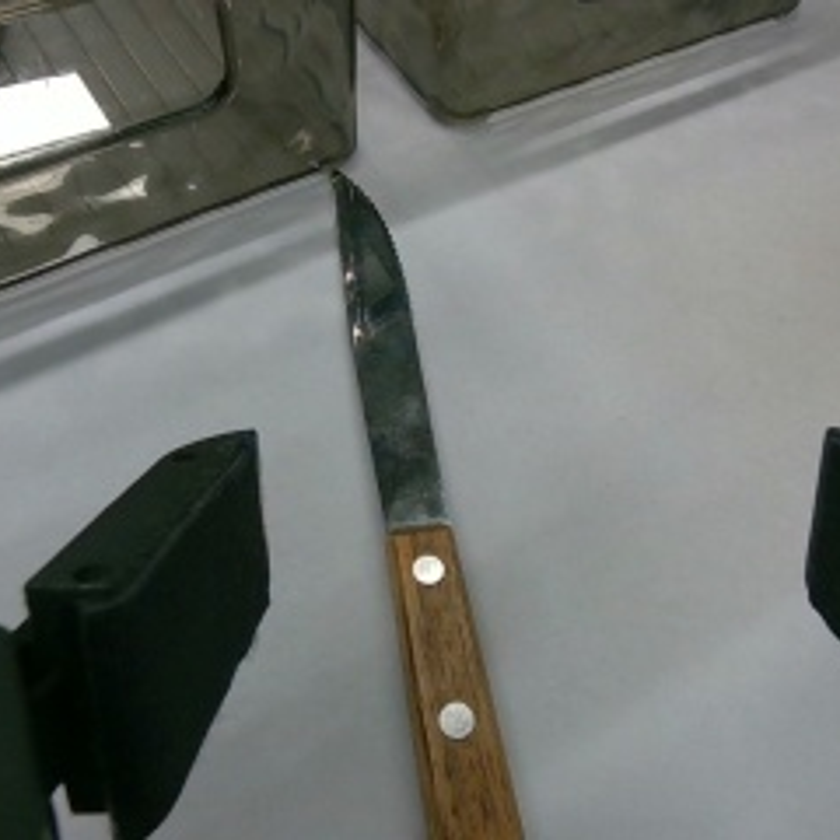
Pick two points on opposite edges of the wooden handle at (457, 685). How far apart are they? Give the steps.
Actual size: about 1.3 cm
Endpoints: (412, 694), (484, 680)
Size in the image = sqrt((484 - 412)^2 + (694 - 680)^2) = 73 px
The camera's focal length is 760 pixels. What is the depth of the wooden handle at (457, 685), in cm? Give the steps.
Depth = focal length * actual size / size in the image = 760 * 1.3 / 73 = 13.5 cm
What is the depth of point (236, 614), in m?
0.090
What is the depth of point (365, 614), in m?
0.147
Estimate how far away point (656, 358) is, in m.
0.185
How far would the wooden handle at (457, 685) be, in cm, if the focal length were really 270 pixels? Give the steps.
Depth = focal length * actual size / size in the image = 270 * 1.3 / 73 = 4.8 cm
